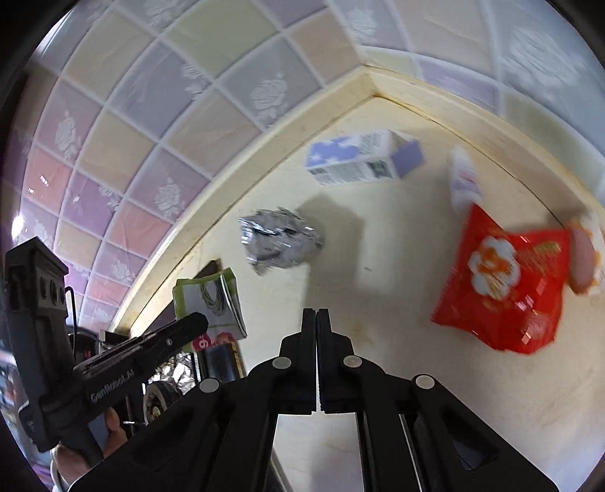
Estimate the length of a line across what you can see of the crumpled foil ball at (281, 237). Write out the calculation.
True size ≈ 5.4 cm
Edge pixels: (274, 210), (289, 268)
Size in the image = sqrt((289 - 274)^2 + (268 - 210)^2) = 60 px
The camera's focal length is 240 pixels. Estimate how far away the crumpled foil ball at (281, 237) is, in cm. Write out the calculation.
Depth = focal length * true size / size in the image = 240 * 5.4 / 60 = 21.6 cm
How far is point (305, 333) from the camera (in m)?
0.10
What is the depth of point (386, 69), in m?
0.22
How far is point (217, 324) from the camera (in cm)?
15.8
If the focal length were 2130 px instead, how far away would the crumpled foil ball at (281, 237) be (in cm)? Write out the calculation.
Depth = focal length * true size / size in the image = 2130 * 5.4 / 60 = 191.7 cm
